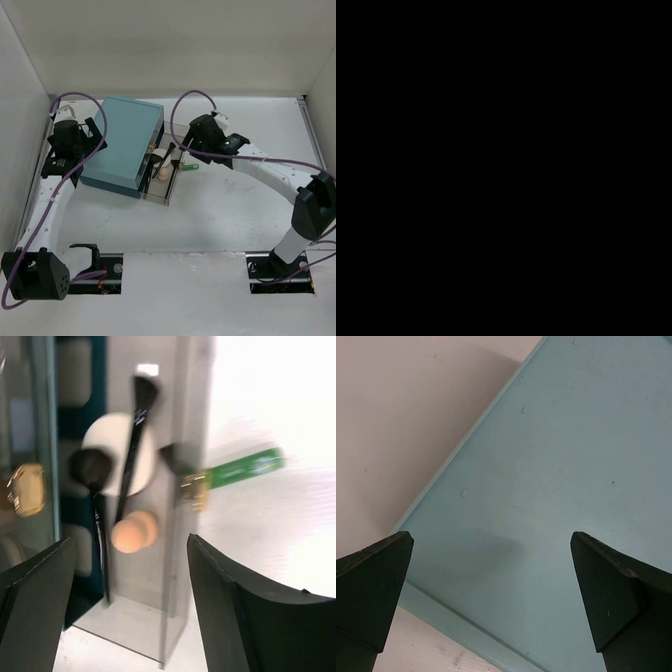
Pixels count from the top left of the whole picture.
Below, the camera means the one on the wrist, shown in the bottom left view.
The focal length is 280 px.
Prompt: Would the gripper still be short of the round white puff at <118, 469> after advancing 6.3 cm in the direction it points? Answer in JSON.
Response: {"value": true}

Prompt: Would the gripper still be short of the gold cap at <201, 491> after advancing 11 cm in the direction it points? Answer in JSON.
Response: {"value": false}

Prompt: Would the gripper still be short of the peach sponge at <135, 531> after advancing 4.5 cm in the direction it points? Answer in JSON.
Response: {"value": true}

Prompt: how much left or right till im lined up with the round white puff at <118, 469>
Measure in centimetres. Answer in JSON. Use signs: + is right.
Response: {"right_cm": -1.7}

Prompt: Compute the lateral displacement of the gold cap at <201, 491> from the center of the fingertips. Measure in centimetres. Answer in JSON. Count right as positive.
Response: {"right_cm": 5.6}

